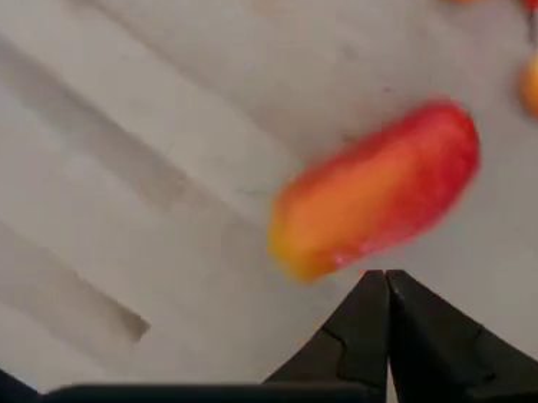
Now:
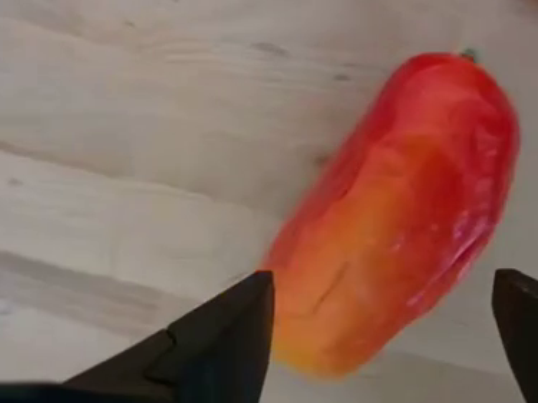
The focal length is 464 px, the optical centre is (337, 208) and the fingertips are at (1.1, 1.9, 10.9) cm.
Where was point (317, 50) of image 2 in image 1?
[379, 67]
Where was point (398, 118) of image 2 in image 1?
[414, 133]
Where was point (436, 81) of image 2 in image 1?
[446, 119]
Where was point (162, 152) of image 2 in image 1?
[244, 85]
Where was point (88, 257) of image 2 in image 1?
[154, 135]
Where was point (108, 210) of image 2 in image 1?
[185, 107]
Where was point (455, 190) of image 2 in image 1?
[430, 188]
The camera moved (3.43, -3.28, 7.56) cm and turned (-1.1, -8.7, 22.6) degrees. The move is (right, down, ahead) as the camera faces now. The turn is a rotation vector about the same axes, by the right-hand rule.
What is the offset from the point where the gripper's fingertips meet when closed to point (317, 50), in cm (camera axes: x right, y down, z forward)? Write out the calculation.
Same point in image 1: (379, 67)
Lens distortion: small
Without the rotation = (379, 67) rotated by (1.1, 8.7, -22.6) degrees = (389, 36)
Disparity in x = 389 - 317 = 72 px
Pixels from centre = 389 - 337 = 52 px
Depth = (focal length * move right - pixels from centre * move ahead) / disparity = (464 * 3.43 - 52 * 7.56) / 72 = (1591.52 - 393.12) / 72 = 1198.4 / 72 = 16.6 cm
Right of the camera = (x - centre x) * depth / focal length = (317 - 337) * 16.6 / 464 = -0.7 cm
Down from the camera = (y - centre y) * depth / focal length = (50 - 208) * 16.6 / 464 = -5.7 cm
From the fingertips = (right, down, depth) - fingertips = (-0.7, -5.7, 16.6) - (1.1, 1.9, 10.9) = (-1.8, -7.6, 5.7) cm
Between the fingers? no
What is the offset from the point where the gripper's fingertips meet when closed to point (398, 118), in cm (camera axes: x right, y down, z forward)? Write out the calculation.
Same point in image 1: (414, 133)
Lens distortion: small
Without the rotation = (414, 133) rotated by (1.1, 8.7, -22.6) degrees = (449, 83)
Disparity in x = 449 - 398 = 51 px
Pixels from centre = 449 - 337 = 112 px
Depth = (focal length * move right - pixels from centre * move ahead) / disparity = (464 * 3.43 - 112 * 7.56) / 51 = (1591.52 - 846.72) / 51 = 744.8 / 51 = 14.6 cm
Right of the camera = (x - centre x) * depth / focal length = (398 - 337) * 14.6 / 464 = 1.9 cm
Down from the camera = (y - centre y) * depth / focal length = (118 - 208) * 14.6 / 464 = -2.8 cm
From the fingertips = (right, down, depth) - fingertips = (1.9, -2.8, 14.6) - (1.1, 1.9, 10.9) = (0.8, -4.7, 3.7) cm
Between the fingers? no
